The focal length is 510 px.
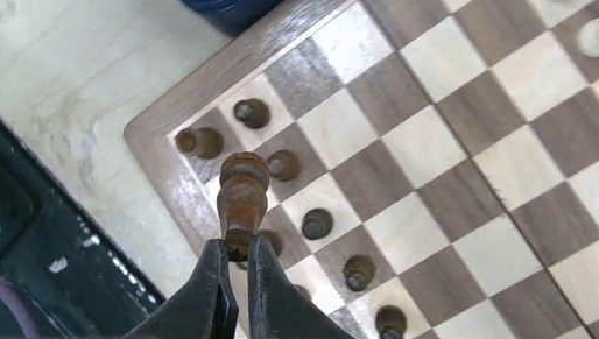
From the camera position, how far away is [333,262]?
0.26m

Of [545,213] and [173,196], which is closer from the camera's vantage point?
[545,213]

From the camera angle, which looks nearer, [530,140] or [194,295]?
[194,295]

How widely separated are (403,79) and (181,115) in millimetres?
115

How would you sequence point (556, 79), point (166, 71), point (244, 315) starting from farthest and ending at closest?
point (166, 71) → point (556, 79) → point (244, 315)

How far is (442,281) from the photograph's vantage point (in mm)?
250

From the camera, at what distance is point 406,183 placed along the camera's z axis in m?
0.25

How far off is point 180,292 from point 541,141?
0.20 metres

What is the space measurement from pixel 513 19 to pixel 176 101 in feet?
0.55

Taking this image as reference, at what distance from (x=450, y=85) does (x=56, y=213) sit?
0.24 m

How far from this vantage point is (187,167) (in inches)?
10.62

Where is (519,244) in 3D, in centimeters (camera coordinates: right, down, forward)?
(10.1, 3.5, 24.5)

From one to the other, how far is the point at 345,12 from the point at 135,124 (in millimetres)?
125

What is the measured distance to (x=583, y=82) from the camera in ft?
0.79

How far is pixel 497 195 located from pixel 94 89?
23.3cm

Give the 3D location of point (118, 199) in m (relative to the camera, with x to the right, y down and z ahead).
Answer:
(-0.112, 0.019, 0.303)

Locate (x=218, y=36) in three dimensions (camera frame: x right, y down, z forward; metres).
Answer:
(-0.047, -0.076, 0.290)

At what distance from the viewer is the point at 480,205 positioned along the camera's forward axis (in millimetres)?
247

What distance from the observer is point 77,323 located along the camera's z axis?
0.30 metres

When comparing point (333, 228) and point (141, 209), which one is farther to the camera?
point (141, 209)

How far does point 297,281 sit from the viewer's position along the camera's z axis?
26.2 centimetres

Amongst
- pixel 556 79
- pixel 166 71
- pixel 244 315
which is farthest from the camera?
pixel 166 71

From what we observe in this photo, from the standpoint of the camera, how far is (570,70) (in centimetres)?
24.1
